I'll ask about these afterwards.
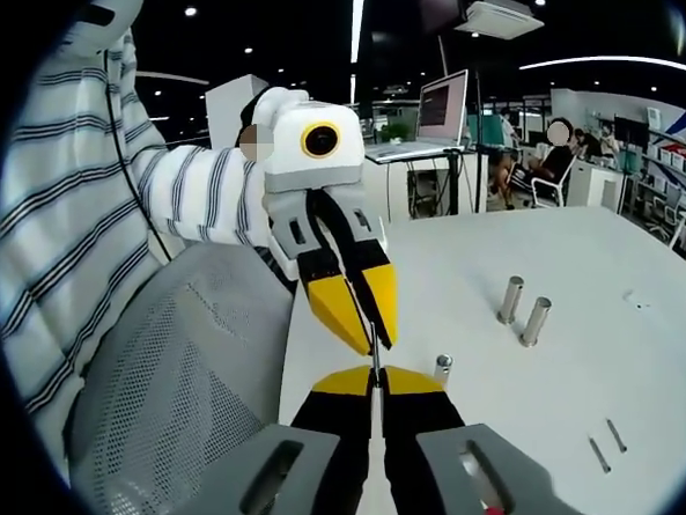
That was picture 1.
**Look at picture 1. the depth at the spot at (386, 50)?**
roughly 3284 mm

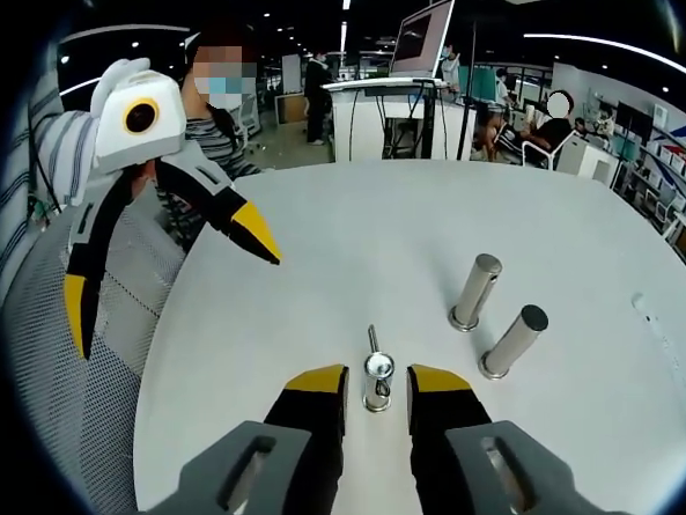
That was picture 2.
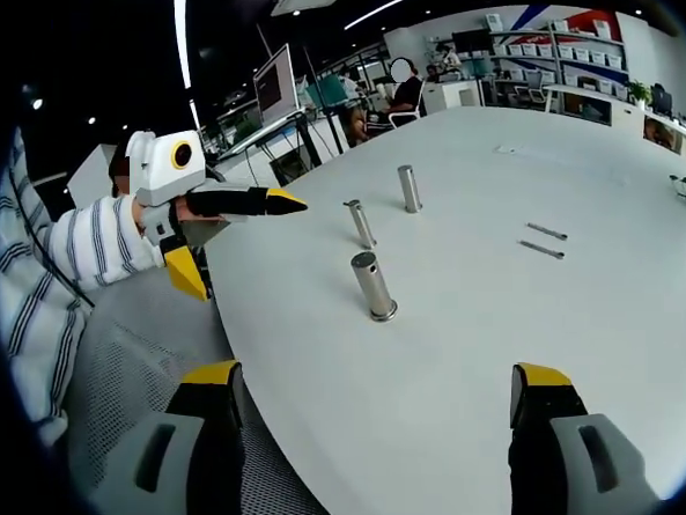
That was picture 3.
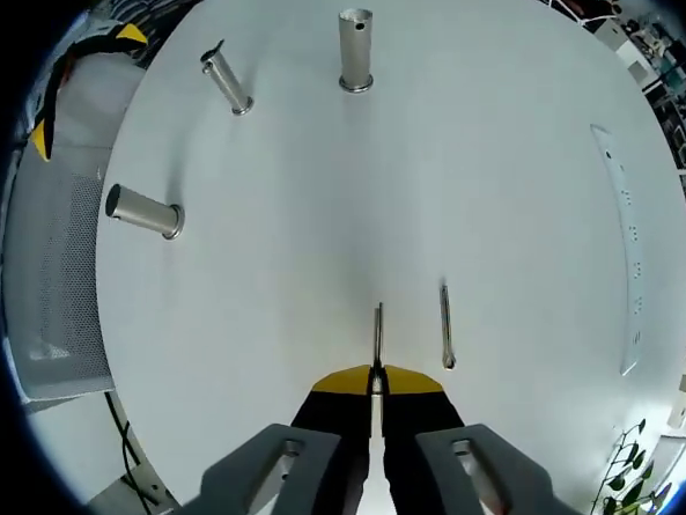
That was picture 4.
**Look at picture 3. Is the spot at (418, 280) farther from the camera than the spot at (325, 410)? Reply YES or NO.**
YES

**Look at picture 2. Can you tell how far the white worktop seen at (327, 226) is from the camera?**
roughly 298 mm

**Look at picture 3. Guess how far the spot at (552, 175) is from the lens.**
roughly 279 mm

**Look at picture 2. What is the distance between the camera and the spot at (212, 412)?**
roughly 134 mm

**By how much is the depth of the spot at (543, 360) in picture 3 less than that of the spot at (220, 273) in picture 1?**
177 mm

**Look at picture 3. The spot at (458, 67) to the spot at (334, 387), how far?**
roughly 4775 mm

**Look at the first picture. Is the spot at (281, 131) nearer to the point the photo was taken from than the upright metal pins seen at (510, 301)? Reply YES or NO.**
YES

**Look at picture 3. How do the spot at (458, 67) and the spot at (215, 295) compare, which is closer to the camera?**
the spot at (215, 295)

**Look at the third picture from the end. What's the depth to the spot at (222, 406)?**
roughly 138 mm

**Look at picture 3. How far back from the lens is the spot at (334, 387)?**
roughly 179 mm

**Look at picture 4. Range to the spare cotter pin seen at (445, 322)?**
roughly 137 mm

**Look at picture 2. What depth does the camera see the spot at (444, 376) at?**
roughly 87 mm

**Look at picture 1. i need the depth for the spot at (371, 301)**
roughly 138 mm

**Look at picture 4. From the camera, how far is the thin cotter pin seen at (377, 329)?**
roughly 139 mm

